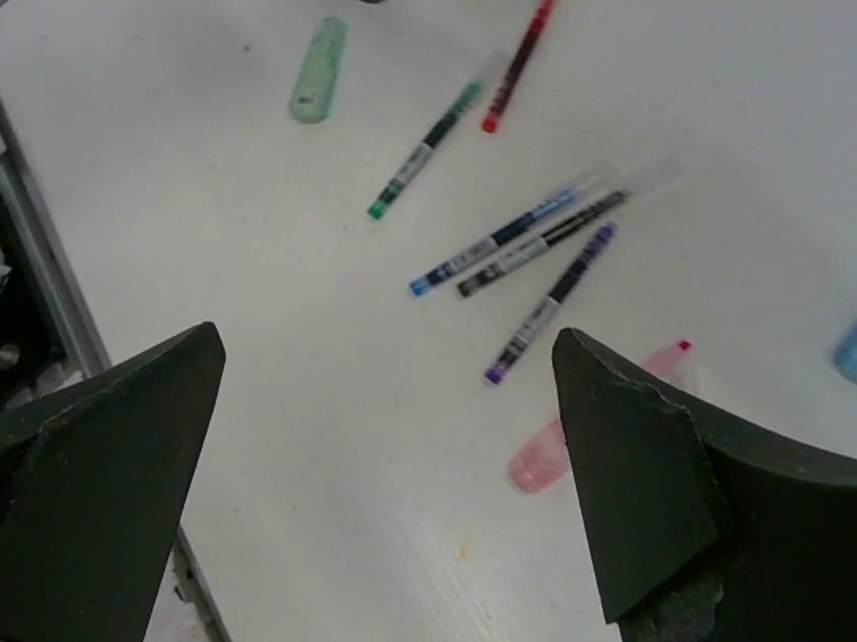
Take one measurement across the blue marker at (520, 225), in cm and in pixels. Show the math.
True size ≈ 14.1 cm
Edges: (413, 294), (611, 169)
Size in pixels = √((611 - 413)² + (294 - 169)²) = 234 px
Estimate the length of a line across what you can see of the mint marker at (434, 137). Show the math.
True size ≈ 14.4 cm
Edges: (370, 216), (504, 53)
Size in pixels = √((504 - 370)² + (216 - 53)²) = 211 px
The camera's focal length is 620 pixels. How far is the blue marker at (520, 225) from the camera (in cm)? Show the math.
Distance = focal length · true size / size in pixels = 620 · 14.1 / 234 = 37.4 cm
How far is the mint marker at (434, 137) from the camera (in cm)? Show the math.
Distance = focal length · true size / size in pixels = 620 · 14.4 / 211 = 42.3 cm
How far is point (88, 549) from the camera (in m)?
0.09
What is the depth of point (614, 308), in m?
0.35
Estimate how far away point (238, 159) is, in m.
0.46
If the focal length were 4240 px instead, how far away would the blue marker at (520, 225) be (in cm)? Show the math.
Distance = focal length · true size / size in pixels = 4240 · 14.1 / 234 = 255.5 cm
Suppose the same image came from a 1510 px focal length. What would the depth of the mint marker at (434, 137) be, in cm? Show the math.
Distance = focal length · true size / size in pixels = 1510 · 14.4 / 211 = 103.1 cm
